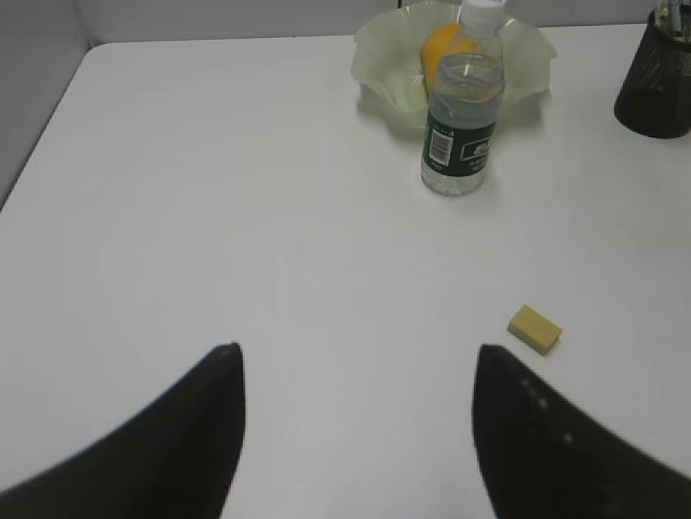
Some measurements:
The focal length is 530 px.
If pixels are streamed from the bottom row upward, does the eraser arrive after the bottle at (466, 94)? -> no
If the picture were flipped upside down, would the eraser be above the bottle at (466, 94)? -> yes
